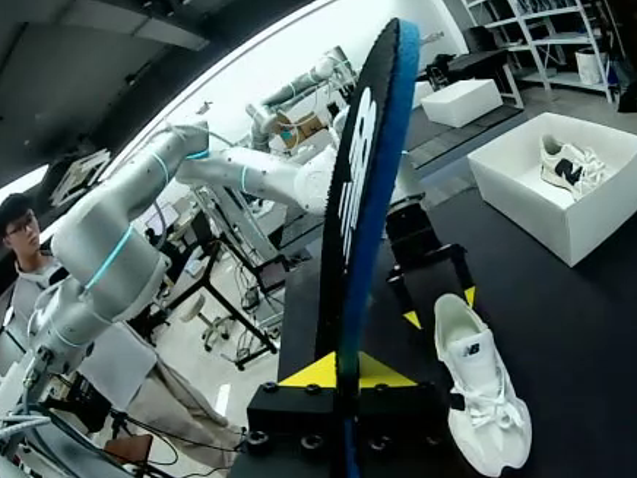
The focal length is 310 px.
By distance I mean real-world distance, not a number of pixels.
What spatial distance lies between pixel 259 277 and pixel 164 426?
3.989 ft

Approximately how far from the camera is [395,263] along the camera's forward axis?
78.3 cm

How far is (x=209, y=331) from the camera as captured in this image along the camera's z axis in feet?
9.16

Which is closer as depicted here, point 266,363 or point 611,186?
point 611,186

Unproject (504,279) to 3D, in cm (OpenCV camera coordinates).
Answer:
(36.4, 8.1, 52.0)

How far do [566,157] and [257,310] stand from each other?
6.523 ft

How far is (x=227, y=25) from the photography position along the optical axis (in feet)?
12.08

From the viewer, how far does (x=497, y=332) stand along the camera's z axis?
0.45 m

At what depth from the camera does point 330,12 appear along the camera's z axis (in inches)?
143.61

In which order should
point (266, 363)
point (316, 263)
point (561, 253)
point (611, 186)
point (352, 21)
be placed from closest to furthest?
1. point (611, 186)
2. point (561, 253)
3. point (316, 263)
4. point (266, 363)
5. point (352, 21)

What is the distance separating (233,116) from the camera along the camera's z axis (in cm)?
433.1

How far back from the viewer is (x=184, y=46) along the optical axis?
3415 mm

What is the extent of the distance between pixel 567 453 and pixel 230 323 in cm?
291.9

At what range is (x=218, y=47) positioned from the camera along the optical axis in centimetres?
385.1

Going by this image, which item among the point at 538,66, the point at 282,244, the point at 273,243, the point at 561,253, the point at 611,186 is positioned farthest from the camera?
the point at 538,66

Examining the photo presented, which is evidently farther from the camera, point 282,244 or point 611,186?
point 282,244

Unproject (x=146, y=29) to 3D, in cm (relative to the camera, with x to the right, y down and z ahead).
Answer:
(-189.0, -218.7, 231.3)

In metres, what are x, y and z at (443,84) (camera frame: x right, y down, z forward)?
(1.485, -1.913, 3.188)

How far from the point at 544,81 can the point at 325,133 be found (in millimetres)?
3175

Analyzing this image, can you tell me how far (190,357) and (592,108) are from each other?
4.82 m

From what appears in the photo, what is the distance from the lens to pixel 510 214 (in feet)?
2.02

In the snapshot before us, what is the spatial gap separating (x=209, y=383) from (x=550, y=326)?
2504 mm

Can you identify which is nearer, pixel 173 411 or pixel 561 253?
pixel 561 253
